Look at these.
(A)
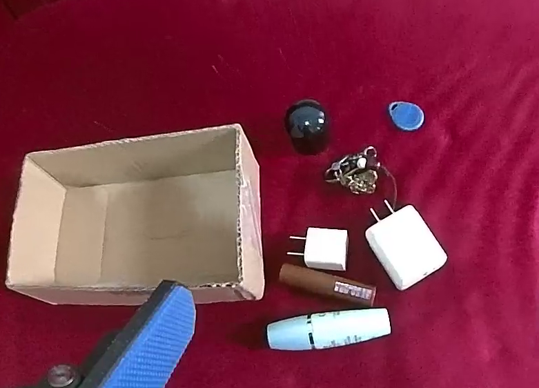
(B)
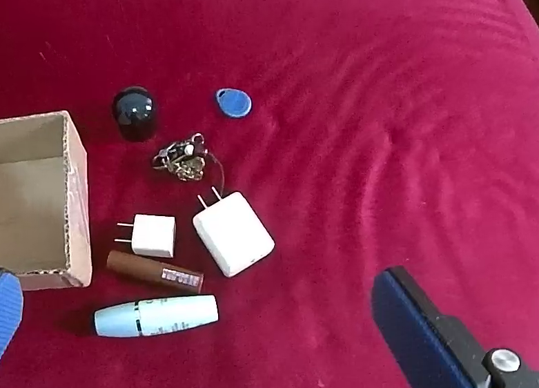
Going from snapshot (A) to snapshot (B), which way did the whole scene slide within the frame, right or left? left
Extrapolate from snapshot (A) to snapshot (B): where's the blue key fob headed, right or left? left
